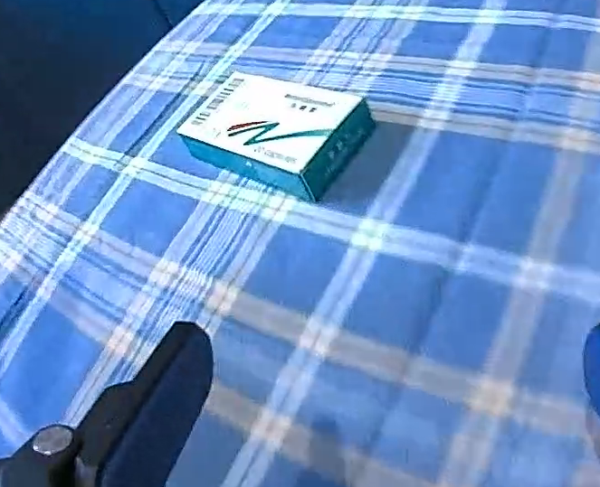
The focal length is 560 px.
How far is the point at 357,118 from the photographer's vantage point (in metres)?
0.239

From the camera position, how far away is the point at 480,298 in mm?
183

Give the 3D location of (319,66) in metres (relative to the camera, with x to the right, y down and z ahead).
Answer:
(0.010, -0.098, 0.296)

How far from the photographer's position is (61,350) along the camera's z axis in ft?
0.791

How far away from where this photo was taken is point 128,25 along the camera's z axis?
0.625 metres

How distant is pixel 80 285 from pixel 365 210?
146 mm

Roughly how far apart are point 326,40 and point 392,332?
19.4 cm

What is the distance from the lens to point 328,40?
12.20 inches

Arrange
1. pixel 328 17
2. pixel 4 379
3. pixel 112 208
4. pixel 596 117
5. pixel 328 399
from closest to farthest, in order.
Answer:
1. pixel 328 399
2. pixel 596 117
3. pixel 4 379
4. pixel 112 208
5. pixel 328 17

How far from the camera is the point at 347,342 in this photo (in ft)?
0.633

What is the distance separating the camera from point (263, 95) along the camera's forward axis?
0.264m

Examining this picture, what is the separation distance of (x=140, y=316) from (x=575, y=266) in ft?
0.579

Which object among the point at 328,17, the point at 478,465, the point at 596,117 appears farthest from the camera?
the point at 328,17

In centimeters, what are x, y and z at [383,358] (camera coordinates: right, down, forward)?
(2.7, 3.9, 18.4)

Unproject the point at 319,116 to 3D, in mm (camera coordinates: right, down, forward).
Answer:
(8, -56, 239)

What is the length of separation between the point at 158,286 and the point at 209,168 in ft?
0.225

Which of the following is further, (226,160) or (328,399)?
(226,160)

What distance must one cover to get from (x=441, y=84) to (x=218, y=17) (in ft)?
0.666

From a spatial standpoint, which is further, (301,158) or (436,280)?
(301,158)

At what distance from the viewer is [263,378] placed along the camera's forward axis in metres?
0.196

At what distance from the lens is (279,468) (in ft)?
0.572

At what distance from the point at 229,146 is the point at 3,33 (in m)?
0.676

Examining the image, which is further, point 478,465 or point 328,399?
point 328,399
